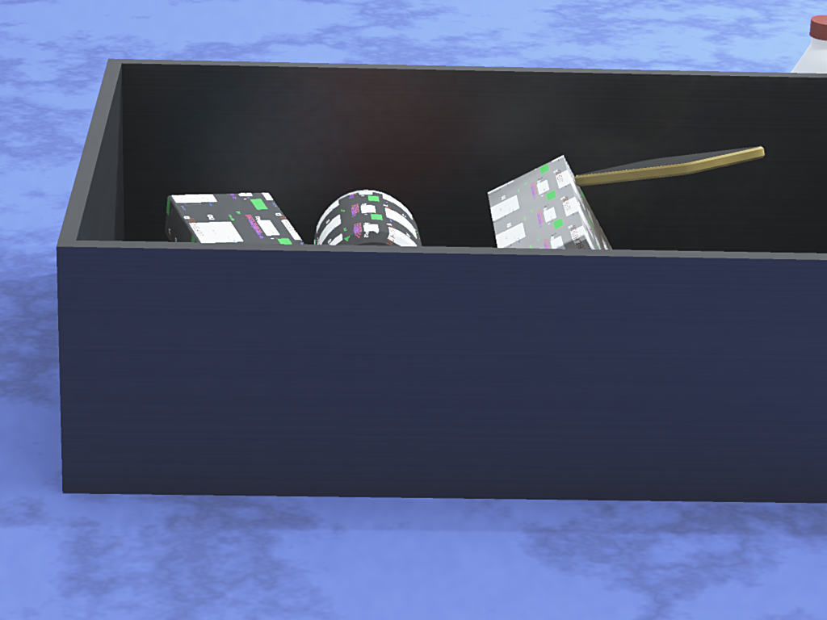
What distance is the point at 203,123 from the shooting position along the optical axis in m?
1.899

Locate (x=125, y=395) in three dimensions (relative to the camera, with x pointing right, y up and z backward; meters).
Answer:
(-0.182, -0.054, -1.559)

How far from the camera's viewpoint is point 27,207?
2067 mm

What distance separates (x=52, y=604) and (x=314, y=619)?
6.09 inches

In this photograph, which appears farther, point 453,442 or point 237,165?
point 237,165

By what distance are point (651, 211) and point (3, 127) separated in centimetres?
65.3

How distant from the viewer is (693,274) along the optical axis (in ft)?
5.055

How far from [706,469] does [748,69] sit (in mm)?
987

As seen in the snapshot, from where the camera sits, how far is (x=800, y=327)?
1557 millimetres

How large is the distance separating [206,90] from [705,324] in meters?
0.511

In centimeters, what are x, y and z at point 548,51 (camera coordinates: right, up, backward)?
(13.9, 26.7, -254.3)

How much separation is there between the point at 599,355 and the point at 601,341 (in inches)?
0.39

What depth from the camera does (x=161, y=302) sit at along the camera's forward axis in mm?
1536

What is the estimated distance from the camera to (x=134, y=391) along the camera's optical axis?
1558mm

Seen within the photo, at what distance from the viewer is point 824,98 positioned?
1908 mm

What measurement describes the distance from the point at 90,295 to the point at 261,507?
0.574ft

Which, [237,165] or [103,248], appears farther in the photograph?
[237,165]

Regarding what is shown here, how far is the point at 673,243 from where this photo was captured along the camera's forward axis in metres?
1.950

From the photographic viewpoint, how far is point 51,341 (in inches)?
71.21

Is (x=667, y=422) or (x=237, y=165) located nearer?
(x=667, y=422)

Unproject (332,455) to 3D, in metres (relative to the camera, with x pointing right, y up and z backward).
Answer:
(-0.052, -0.093, -1.580)
